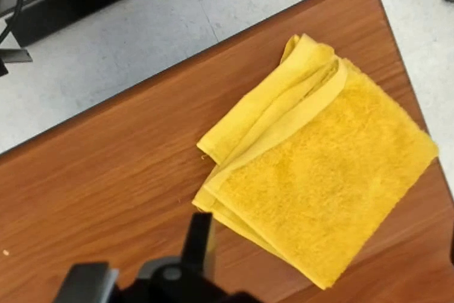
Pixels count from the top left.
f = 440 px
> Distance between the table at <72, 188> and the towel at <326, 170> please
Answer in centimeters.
Roughly 23.2 cm.
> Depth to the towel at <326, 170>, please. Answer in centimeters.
Roughly 41.1 cm.
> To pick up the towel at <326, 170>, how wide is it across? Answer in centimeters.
Roughly 17.8 cm.
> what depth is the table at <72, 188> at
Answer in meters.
Roughly 0.399 m.
